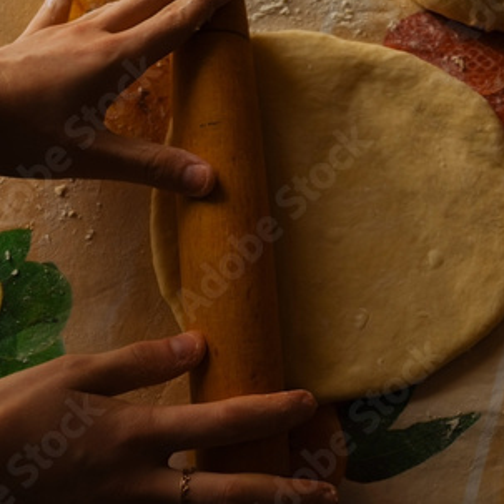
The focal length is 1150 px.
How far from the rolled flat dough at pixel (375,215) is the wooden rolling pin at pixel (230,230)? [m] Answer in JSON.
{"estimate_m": 0.098}
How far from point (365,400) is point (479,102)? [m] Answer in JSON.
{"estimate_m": 0.189}
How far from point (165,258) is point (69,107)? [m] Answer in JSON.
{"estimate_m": 0.106}
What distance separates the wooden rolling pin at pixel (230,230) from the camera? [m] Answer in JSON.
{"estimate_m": 0.607}
